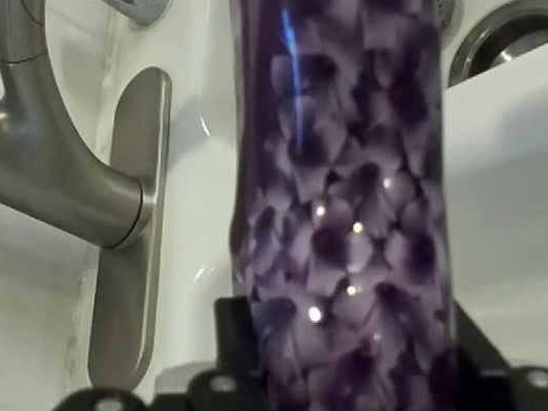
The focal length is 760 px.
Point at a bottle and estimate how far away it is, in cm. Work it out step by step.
Location: (340, 229)
Edges: (237, 193), (442, 182)
Size in pixels = √((442 - 237)² + (193 - 182)²) = 205 px
Actual size ≈ 3.8 cm
Depth = focal length · actual size / size in pixels = 760 · 3.8 / 205 = 14.1 cm
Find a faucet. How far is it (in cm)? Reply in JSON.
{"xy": [3, 146], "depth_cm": 45.8}
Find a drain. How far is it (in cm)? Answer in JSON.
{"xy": [529, 22], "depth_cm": 55.4}
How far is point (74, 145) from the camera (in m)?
0.488
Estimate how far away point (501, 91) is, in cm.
42.0
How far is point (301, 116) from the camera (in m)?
0.137
